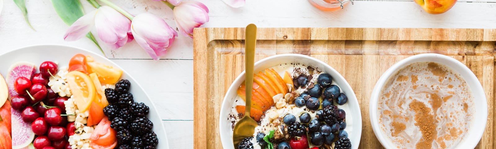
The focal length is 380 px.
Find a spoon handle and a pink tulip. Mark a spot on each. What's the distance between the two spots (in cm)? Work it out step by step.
Spoon handle: pixel (249, 63), depth ≈ 37.1 cm
Pink tulip: pixel (104, 26), depth ≈ 43.8 cm
Gap in the image plane ≈ 17.4 cm
Depth gap = 43.8 - 37.1 = 6.7 cm
Distance = sqrt(gap in the image plane^2 + depth gap^2) = sqrt(17.4^2 + 6.7^2) = 18.6 cm
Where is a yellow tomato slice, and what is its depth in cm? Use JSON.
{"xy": [81, 89], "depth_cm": 43.5}
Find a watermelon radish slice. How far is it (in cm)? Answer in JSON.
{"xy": [18, 73], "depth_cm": 44.0}
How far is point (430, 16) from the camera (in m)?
0.45
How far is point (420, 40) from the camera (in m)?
0.41
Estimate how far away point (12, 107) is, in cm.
44.2
